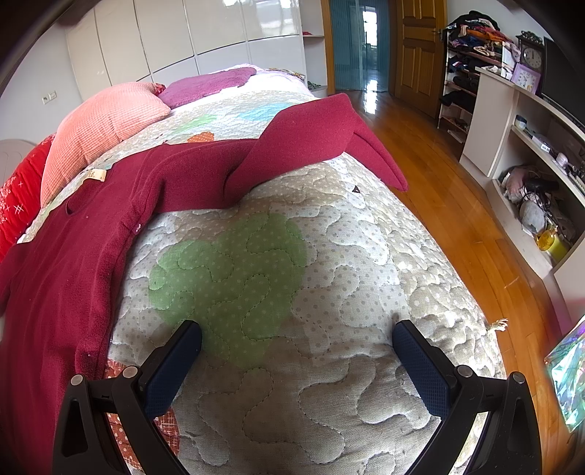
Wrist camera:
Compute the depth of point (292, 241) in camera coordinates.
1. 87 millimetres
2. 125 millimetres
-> 2
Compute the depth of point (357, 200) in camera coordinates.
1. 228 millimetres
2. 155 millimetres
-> 2
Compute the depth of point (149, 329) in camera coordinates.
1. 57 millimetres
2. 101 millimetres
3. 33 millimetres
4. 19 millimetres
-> 2
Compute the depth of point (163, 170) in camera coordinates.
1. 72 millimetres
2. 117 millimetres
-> 2
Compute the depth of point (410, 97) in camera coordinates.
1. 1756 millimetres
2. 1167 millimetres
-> 1
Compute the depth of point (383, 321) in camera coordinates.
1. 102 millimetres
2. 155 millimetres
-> 1
